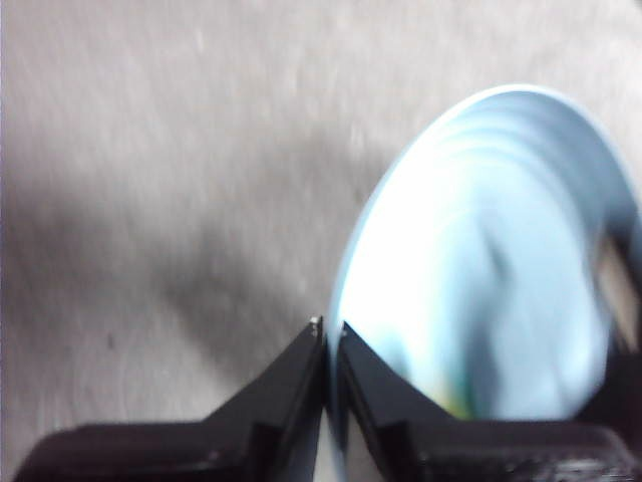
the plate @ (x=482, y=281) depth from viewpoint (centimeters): 18.6
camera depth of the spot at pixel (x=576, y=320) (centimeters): 20.2
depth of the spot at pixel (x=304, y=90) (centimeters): 36.4
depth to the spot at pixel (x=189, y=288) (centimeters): 25.6
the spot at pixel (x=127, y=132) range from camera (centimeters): 27.6
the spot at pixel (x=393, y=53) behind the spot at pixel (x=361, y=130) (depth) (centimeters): 5.7
